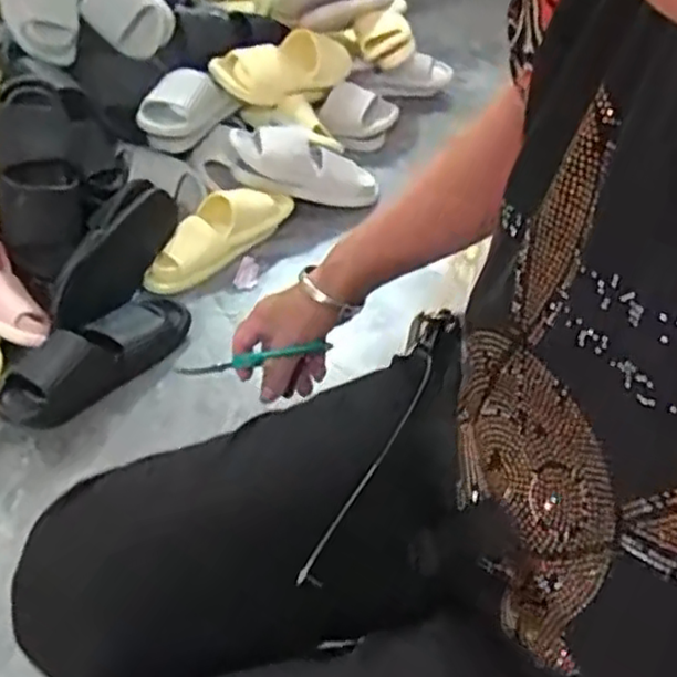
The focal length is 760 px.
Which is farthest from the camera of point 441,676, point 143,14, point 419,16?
point 419,16

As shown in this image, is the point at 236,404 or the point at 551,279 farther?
the point at 236,404

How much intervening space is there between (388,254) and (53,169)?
0.76 metres

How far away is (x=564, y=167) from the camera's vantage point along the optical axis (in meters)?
0.29

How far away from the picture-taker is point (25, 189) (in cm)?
115.4

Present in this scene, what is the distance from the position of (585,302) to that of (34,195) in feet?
3.44

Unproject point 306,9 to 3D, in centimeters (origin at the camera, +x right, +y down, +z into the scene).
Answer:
(-6.4, -66.4, 153.6)

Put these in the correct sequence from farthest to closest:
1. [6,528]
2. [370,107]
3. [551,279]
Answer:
[370,107]
[6,528]
[551,279]

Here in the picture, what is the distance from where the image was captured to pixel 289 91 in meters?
1.49

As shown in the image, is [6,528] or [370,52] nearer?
[6,528]

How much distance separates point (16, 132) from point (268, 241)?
0.44 meters

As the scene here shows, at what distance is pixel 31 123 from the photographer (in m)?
1.18

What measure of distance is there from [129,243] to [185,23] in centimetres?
47.2

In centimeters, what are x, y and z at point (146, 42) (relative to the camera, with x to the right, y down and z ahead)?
(-34.3, -52.9, 136.2)

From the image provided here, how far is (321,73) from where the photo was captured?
150.4cm

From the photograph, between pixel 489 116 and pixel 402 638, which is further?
pixel 489 116

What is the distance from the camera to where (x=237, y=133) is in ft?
4.41

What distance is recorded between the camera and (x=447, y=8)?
81.51 inches

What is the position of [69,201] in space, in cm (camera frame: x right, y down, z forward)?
(-40.7, -20.7, 115.5)

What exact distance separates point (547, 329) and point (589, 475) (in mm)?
60

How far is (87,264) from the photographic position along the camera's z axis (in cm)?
115.3

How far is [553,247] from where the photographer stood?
29.7cm

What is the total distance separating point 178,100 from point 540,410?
47.81 inches
